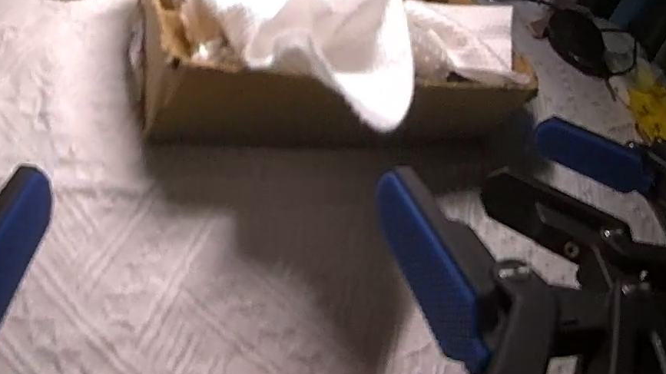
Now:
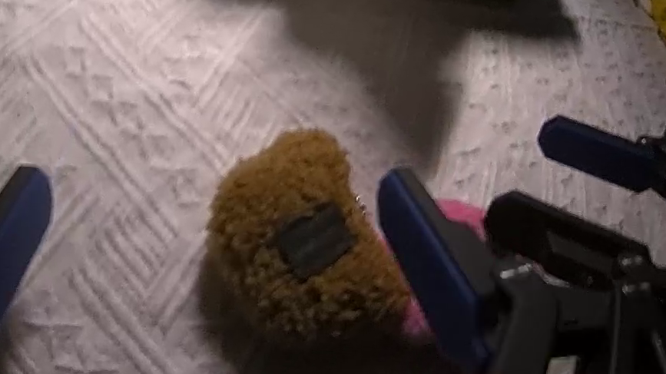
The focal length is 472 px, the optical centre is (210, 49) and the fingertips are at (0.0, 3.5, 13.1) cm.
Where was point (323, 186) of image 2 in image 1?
out of view
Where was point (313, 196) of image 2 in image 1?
out of view
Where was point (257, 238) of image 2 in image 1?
out of view
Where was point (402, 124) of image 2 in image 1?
[351, 336]
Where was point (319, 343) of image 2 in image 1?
out of view
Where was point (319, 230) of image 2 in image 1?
out of view
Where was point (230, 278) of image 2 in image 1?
out of view
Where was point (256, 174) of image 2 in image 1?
out of view
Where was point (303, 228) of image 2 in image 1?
out of view
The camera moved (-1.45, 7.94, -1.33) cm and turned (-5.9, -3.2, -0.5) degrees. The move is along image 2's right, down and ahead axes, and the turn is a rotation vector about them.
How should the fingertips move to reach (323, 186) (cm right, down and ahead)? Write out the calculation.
In image 1: out of view, so can't triangulate
Depth by eye ≈ 13.5 cm
Right of the camera ≈ 3.4 cm
Down from the camera ≈ 4.1 cm
Offset = (right, down, depth) - fingertips = (3.4, 4.1, 13.5) - (0.0, 3.5, 13.1) = (3.4, 0.6, 0.4) cm
If I closed now, would that point be between the fingertips? maybe
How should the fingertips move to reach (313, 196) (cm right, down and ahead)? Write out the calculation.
In image 1: out of view, so can't triangulate
Depth by eye ≈ 13.1 cm
Right of the camera ≈ 3.0 cm
Down from the camera ≈ 4.3 cm
Offset = (right, down, depth) - fingertips = (3.0, 4.3, 13.1) - (0.0, 3.5, 13.1) = (3.0, 0.8, 0.0) cm
If I closed now, would that point be between the fingertips? maybe
